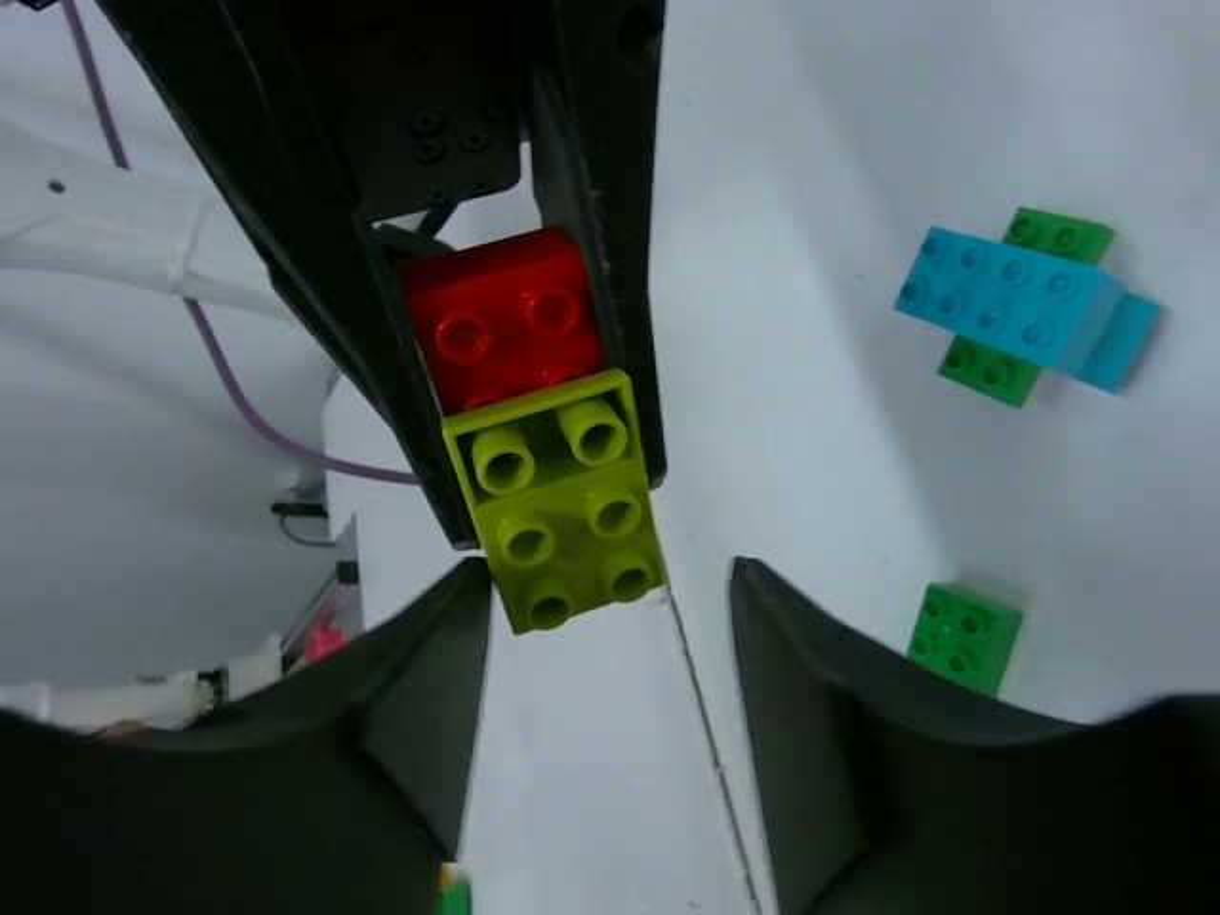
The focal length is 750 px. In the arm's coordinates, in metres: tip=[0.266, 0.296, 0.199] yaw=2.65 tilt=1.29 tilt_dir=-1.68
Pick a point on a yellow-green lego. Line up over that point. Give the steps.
Yellow-green lego: at (548, 462)
Where the gripper would land: (609, 575)
Offset right in the picture ≈ 0.013 m (measured in the arm's xy plane; from this camera angle, the point appears left of the landing spot)
Offset up in the picture ≈ 0.017 m
Picture right, in the arm's axes = (cos(yaw), sin(yaw)) = (cos(2.65), sin(2.65)) = (-0.882, 0.472)
Picture up, in the arm's axes = (-sin(yaw), cos(yaw)) = (-0.472, -0.882)
Move = offset right * picture right + offset up * picture up = 0.013 * (-0.882, 0.472) + 0.017 * (-0.472, -0.882) = (-0.019, -0.009) m
Target = tip + move = (0.266, 0.296) + (-0.019, -0.009) = (0.247, 0.287) m
Distance to move = sqrt((-0.019)^2 + (-0.009)^2) = 0.021 m
Lined up before the move (within 0.02 m)? 0.021 >= 0.02, so no
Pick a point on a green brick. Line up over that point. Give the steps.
Green brick: at (963, 637)
Where the gripper would land: (609, 575)
Offset right in the picture ≈ -0.033 m (measured in the arm's xy plane; from this camera angle, the point appears right of the landing spot)
Offset up in the picture ≈ -0.011 m
Picture right, in the arm's axes = (cos(yaw), sin(yaw)) = (cos(2.65), sin(2.65)) = (-0.882, 0.472)
Picture up, in the arm's axes = (-sin(yaw), cos(yaw)) = (-0.472, -0.882)
Move = offset right * picture right + offset up * picture up = -0.033 * (-0.882, 0.472) + (-0.011) * (-0.472, -0.882) = (0.034, -0.006) m
Target = tip + move = (0.266, 0.296) + (0.034, -0.006) = (0.300, 0.290) m
Distance to move = sqrt(0.034^2 + (-0.006)^2) = 0.035 m
Lined up before the move (within 0.02 m)? 0.035 >= 0.02, so no
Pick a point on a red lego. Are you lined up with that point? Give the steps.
Red lego: at (502, 309)
Where the gripper would land: (609, 575)
Offset right in the picture ≈ 0.010 m (measured in the arm's xy plane; from this camera angle, the point appears left of the landing spot)
Offset up in the picture ≈ 0.044 m
Picture right, in the arm's axes = (cos(yaw), sin(yaw)) = (cos(2.65), sin(2.65)) = (-0.882, 0.472)
Picture up, in the arm's axes = (-sin(yaw), cos(yaw)) = (-0.472, -0.882)
Move = offset right * picture right + offset up * picture up = 0.010 * (-0.882, 0.472) + 0.044 * (-0.472, -0.882) = (-0.030, -0.034) m
Target = tip + move = (0.266, 0.296) + (-0.030, -0.034) = (0.236, 0.262) m
Distance to move = sqrt((-0.030)^2 + (-0.034)^2) = 0.045 m
Lined up (within 0.02 m)? 0.045 >= 0.02, so no
